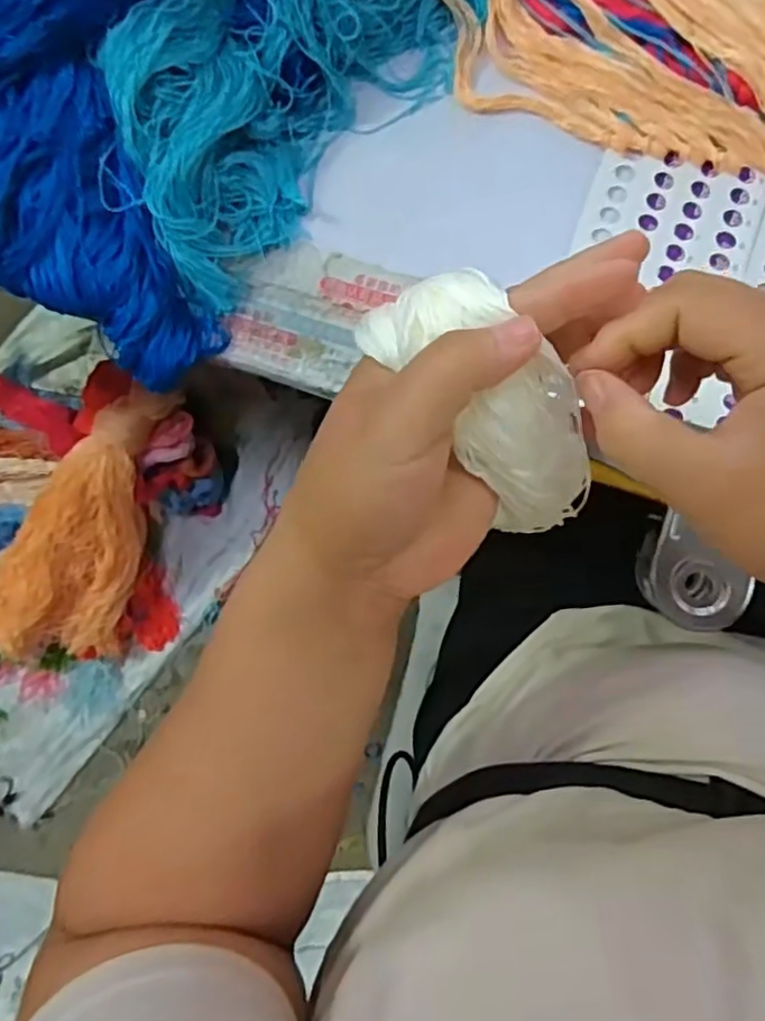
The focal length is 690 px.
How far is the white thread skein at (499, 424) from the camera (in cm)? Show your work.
Endpoints: (405, 289), (576, 513)
True size ≈ 10.2 cm
Size in pixels = √((576 - 405)² + (513 - 289)²) = 282 px
Distance = focal length · true size / size in pixels = 690 · 10.2 / 282 = 25.0 cm
